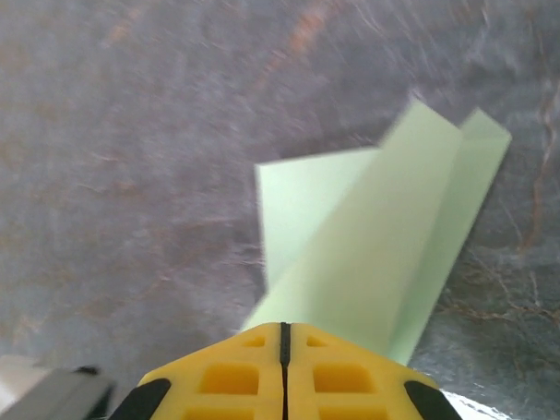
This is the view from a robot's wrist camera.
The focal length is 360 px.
Q1. the camera and the surface at 546,206 less than 6 centimeters apart? Reply YES or NO.
A1. NO

Q2. Tell me the distance between the surface at 331,368 and the surface at 85,7. [cm]
A2. 31.8 centimeters

Q3. Answer this for the image: the surface at 331,368 closer to the camera than the surface at 475,263? Reply YES or NO.
A3. YES

